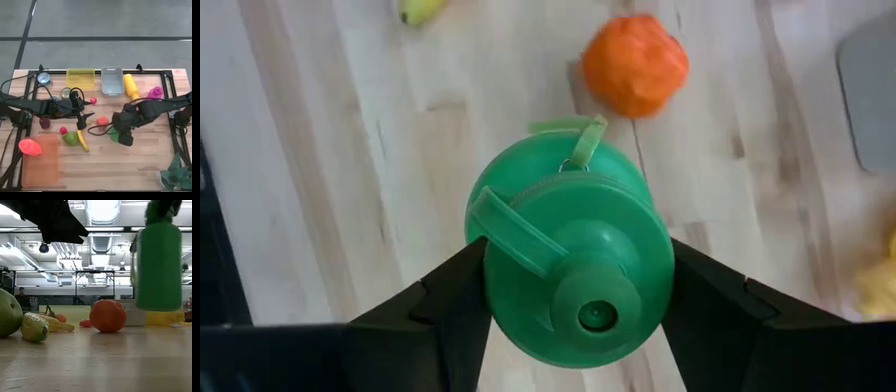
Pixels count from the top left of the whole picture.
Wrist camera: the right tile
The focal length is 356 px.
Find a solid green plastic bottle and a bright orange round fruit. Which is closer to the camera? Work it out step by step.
Solid green plastic bottle: pixel (570, 270), depth ≈ 6.9 cm
Bright orange round fruit: pixel (634, 63), depth ≈ 23.2 cm
Depths: 6.9 < 23.2
Closer: solid green plastic bottle
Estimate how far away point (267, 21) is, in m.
0.295
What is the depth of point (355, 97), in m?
0.297
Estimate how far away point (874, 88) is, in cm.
26.1
